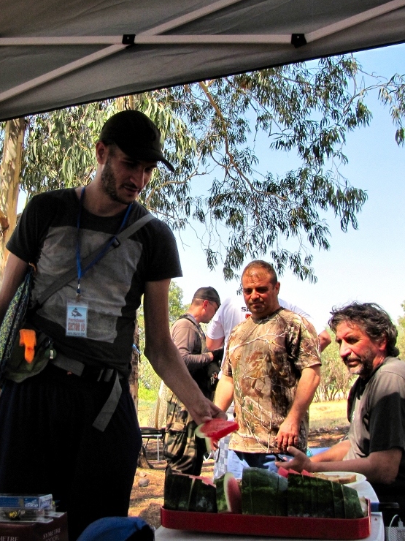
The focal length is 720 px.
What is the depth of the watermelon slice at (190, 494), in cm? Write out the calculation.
Opposite edges: (164, 492), (216, 492)
Physical size ≈ 10.7 cm
Size in pixels = 216 - 164 = 52 px
Distance = focal length × physical size / size in pixels = 720 × 10.7 / 52 = 148.2 cm
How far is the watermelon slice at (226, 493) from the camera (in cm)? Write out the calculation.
Opposite edges: (227, 472), (230, 512)
Physical size ≈ 8.2 cm
Size in pixels = √((230 - 227)² + (512 - 472)²) = 40 px
Distance = focal length × physical size / size in pixels = 720 × 8.2 / 40 = 147.6 cm
